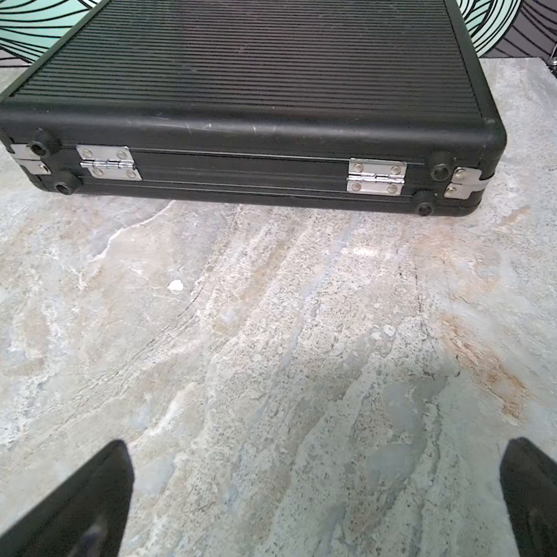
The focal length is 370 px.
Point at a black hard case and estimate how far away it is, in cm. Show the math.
Pixel: (251, 83)
Endpoints: (21, 75), (494, 103)
Apparent size = sqrt((494 - 21)^2 + (103 - 75)^2) = 474 px
Real size ≈ 29.0 cm
Distance from the camera = focal length * real size / apparent size = 370 * 29.0 / 474 = 22.6 cm
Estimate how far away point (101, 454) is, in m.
0.091
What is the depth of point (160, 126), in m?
0.209
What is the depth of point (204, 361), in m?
0.189
